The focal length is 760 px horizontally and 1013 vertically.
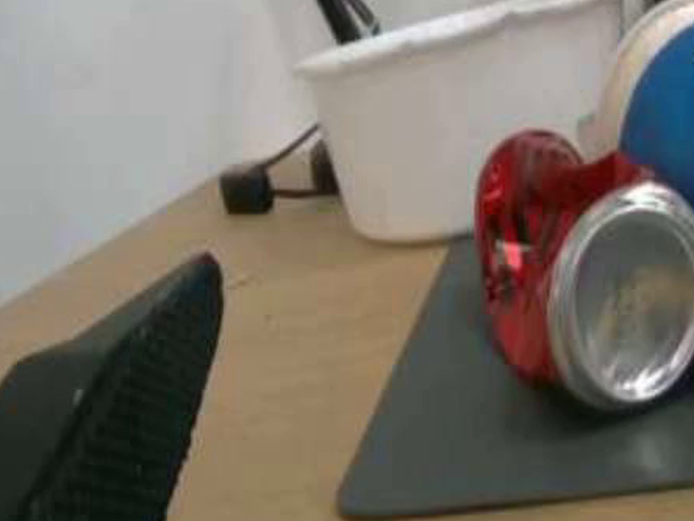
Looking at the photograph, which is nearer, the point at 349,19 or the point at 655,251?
the point at 655,251

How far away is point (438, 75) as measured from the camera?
0.40 meters

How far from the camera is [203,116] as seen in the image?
0.91 meters

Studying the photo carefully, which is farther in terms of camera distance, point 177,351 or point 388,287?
point 388,287

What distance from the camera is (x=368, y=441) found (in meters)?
0.26

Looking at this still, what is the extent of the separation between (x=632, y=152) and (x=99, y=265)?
465 millimetres

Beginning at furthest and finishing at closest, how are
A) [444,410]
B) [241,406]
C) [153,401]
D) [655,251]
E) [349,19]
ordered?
[349,19] → [241,406] → [444,410] → [655,251] → [153,401]

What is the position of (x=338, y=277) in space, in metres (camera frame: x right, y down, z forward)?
(-0.003, 0.007, 0.448)

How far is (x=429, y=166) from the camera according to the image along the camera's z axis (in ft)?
1.39

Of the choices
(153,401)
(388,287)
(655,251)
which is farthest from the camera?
(388,287)

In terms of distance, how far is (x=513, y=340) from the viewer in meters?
0.28

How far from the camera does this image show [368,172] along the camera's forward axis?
1.474ft

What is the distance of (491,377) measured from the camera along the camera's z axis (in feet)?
0.91

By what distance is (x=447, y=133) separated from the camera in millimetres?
413

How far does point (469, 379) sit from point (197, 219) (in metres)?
0.45

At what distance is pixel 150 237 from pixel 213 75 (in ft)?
0.86

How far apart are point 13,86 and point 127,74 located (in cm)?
15.1

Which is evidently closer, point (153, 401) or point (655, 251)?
point (153, 401)

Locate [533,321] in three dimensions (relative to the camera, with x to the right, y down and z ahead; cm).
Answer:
(6.8, 1.7, 27.0)

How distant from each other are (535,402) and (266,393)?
0.409 ft

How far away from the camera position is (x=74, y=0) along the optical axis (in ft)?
3.03

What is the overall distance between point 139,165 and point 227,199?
0.32 m

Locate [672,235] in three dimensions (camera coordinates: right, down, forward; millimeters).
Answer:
(96, -5, 213)
